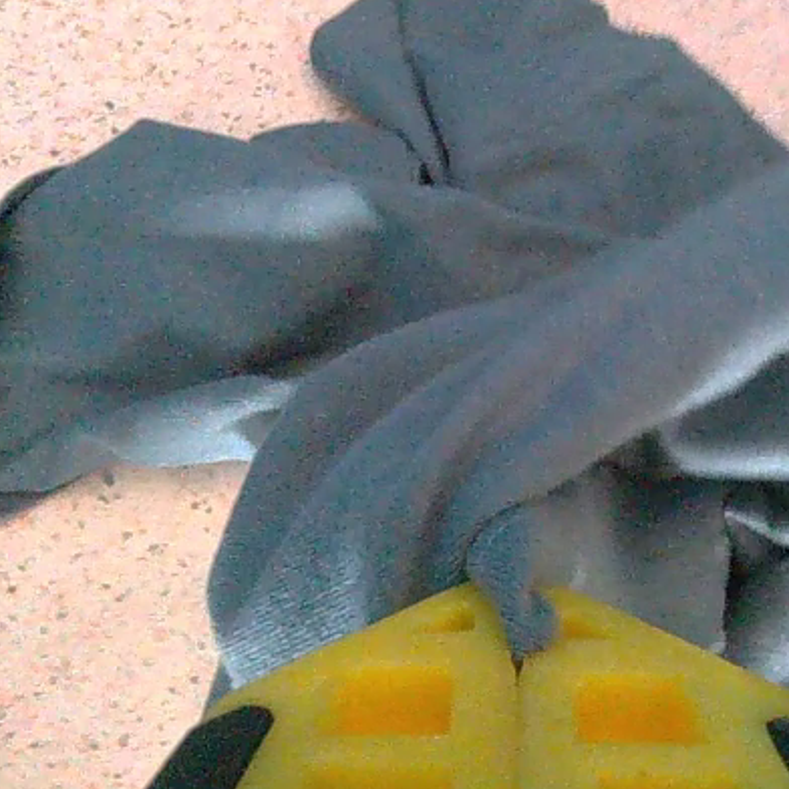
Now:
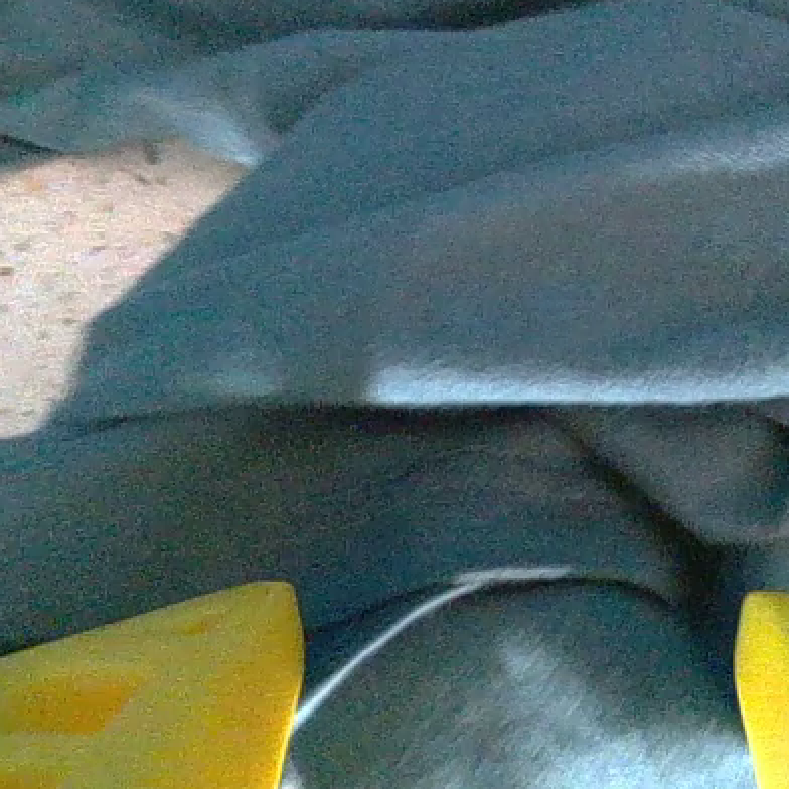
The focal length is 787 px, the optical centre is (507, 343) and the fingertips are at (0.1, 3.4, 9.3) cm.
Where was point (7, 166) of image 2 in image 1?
[6, 512]
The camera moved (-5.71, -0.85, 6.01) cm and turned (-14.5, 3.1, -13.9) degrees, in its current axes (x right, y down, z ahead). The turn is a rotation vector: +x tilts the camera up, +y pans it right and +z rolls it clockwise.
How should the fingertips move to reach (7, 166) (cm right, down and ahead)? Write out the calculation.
Match in image 1: (6, 512)
Lens distortion: small
Corrected for the turn = (6, 512) rotated by (14.5, -3.1, 13.9) degrees = (-57, 180)
Disparity in x = -57 - 7 = -64 px
Pixels from centre = -57 - 507 = -564 px
Depth = (focal length * move right - pixels from centre * move ahead) / disparity = (787 * (-5.71) - (-564) * 6.01) / (-64) = (-4493.77 - (-3389.64)) / (-64) = -1104.13 / (-64) = 17.3 cm
Right of the camera ~ -11.2 cm
Down from the camera ~ -3.9 cm
Offset = (right, down, depth) - fingertips = (-11.2, -3.9, 17.3) - (0.1, 3.4, 9.3) = (-11.3, -7.3, 8.0) cm
If I closed now, would that point be between the fingertips? no
